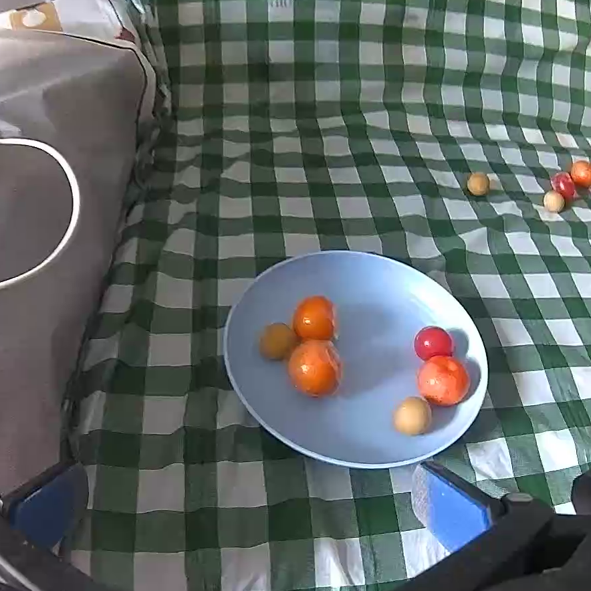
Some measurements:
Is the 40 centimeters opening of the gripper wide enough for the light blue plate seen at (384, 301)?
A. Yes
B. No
A

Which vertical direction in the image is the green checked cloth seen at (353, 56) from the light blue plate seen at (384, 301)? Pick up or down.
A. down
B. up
B

